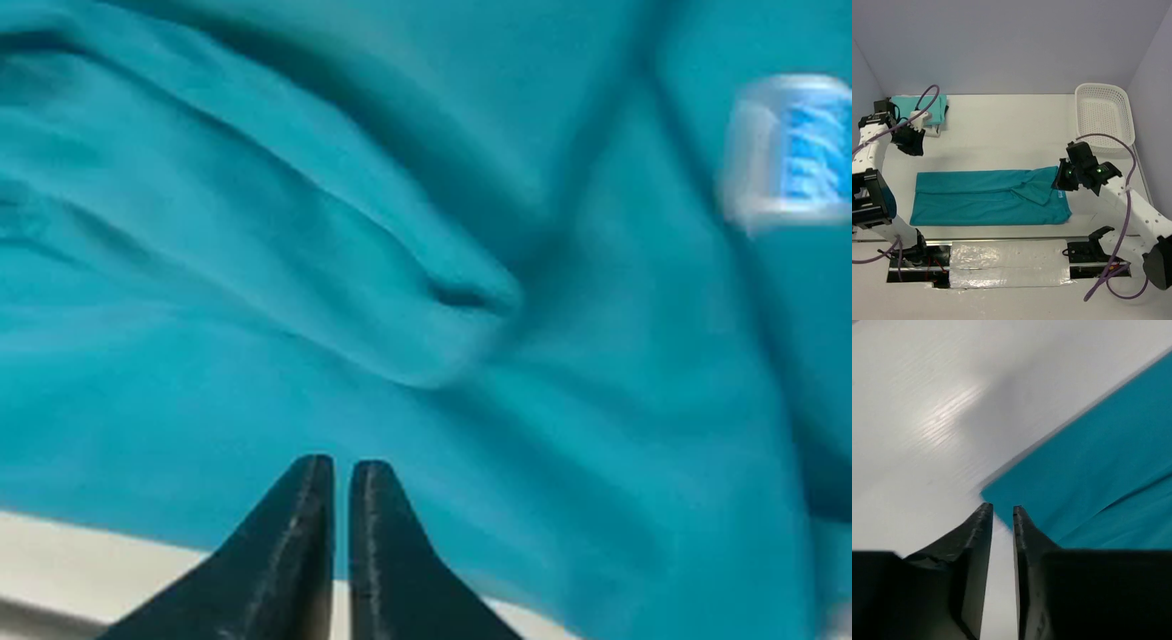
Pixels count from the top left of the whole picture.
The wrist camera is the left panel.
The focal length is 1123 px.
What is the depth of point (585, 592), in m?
0.26
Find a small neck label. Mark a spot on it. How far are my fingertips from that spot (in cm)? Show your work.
Where the fingertips would meet: at (340, 487), depth ≈ 14.9 cm
Small neck label: at (788, 152), depth ≈ 20.8 cm
Ahead = object depth - fingertip depth = 20.8 - 14.9 = 5.9 cm
Right of the fingertips ≈ 8.1 cm
Down from the fingertips ≈ -5.4 cm
Distance = sqrt(ahead^2 + right^2 + down^2) = sqrt(5.9^2 + 8.1^2 + (-5.4)^2) = 11.4 cm
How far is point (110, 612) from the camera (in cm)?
35.2
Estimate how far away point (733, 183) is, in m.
0.21
